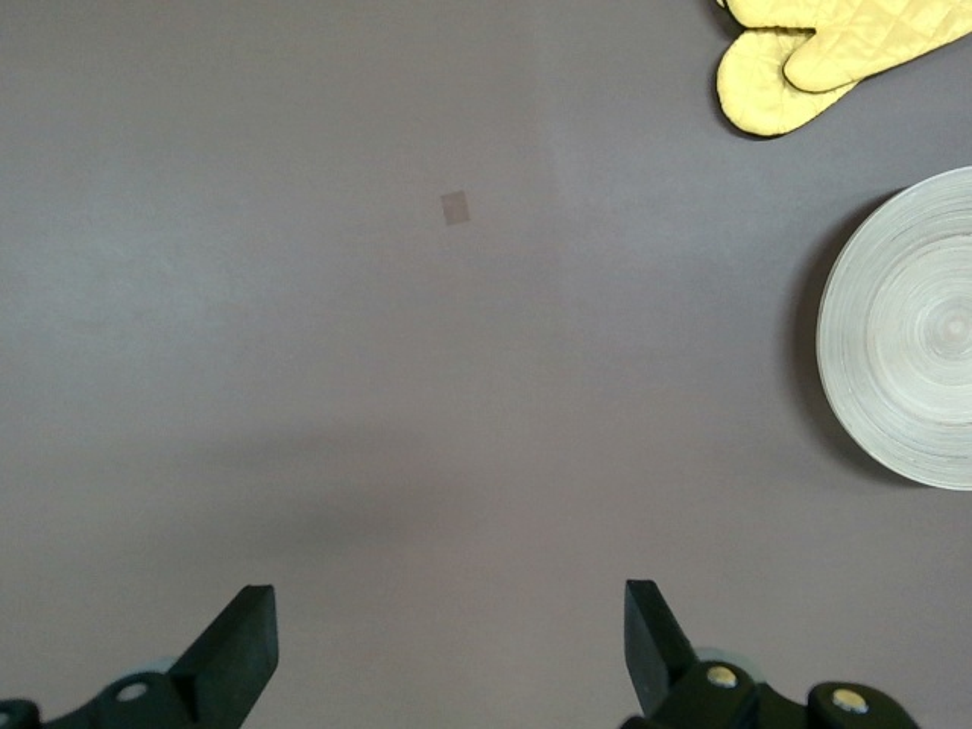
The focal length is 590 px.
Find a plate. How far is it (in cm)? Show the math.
Location: (896, 307)
Edges: (894, 198), (894, 470)
Apparent span = 470 - 198 = 272 px
Physical span ≈ 25.3 cm
Distance = focal length × physical span / apparent span = 590 × 25.3 / 272 = 54.9 cm
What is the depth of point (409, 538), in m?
0.61
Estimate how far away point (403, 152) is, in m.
0.57
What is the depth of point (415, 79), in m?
0.56
